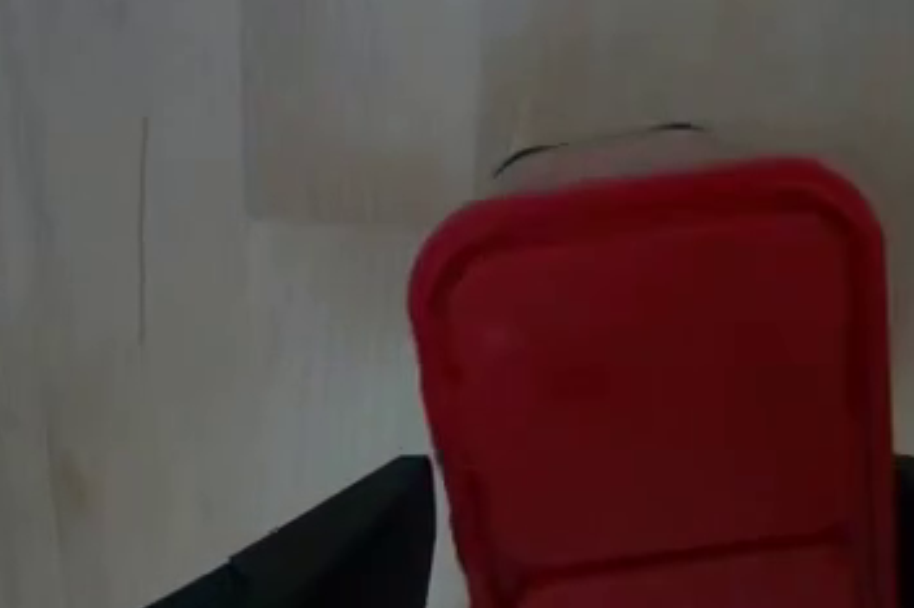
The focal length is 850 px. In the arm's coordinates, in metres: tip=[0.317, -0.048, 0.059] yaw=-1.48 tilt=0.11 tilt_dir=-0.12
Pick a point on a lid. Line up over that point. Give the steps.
Lid: at (653, 307)
Going straight down, the gripper lands at: (655, 479)
Error right in the image ≈ -0.003 m
Error up in the image ≈ 0.028 m
Image right, in the arm's axes = (cos(yaw), sin(yaw)) = (cos(-1.48), sin(-1.48)) = (0.091, -0.996)
Image up, in the arm's axes = (-sin(yaw), cos(yaw)) = (0.996, 0.091)
Move = error right × image right + error up × image up = -0.003 × (0.091, -0.996) + 0.028 × (0.996, 0.091) = (0.028, 0.006) m
Goal = tip + move = (0.317, -0.048) + (0.028, 0.006) = (0.345, -0.042) m
Distance to move = √(0.028² + 0.006²) = 0.029 m
Lined up already (within 0.02 m)? 0.029 ≥ 0.02, so no
